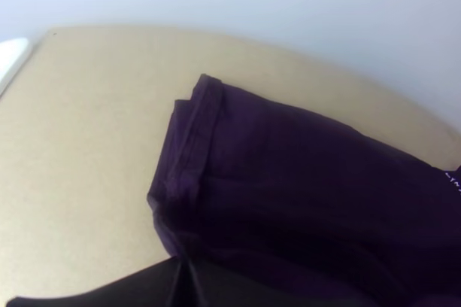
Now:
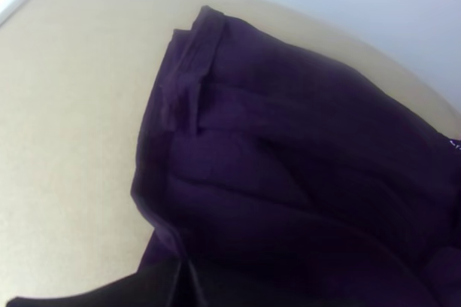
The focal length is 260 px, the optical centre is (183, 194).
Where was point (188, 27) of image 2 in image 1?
[188, 96]
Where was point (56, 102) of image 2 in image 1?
[73, 182]
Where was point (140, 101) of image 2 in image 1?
[147, 183]
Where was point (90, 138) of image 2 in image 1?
[107, 220]
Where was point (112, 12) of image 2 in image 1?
[117, 73]
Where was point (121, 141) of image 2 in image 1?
[133, 224]
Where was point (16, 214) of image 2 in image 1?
[52, 285]
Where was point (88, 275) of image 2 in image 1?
out of view
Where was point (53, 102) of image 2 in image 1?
[71, 182]
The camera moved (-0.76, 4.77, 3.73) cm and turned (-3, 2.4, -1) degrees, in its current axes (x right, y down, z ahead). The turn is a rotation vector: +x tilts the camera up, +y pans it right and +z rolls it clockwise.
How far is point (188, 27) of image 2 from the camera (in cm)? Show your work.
Match in image 1: (188, 96)
Lens distortion: too large to triangulate
Depth: about 23.8 cm
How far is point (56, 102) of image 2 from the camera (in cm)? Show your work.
Match in image 1: (73, 182)
Lens distortion: too large to triangulate
Depth: about 17.5 cm
